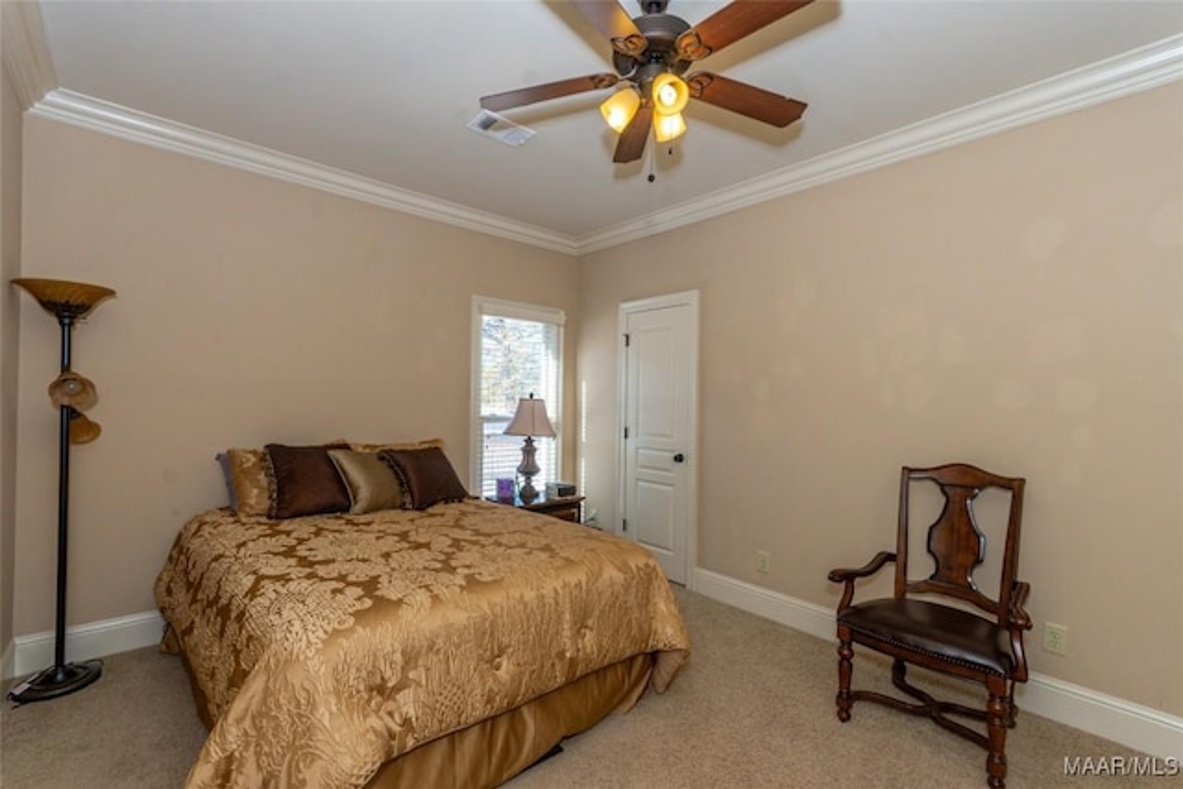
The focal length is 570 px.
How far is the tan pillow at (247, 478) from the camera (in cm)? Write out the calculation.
Endpoints: (243, 448), (252, 516)
Real span ≈ 36.5 cm
Span in pixels = √((252 − 243)² + (516 − 448)²) = 69 px
Depth = focal length × real span / span in pixels = 570 × 36.5 / 69 = 301.5 cm
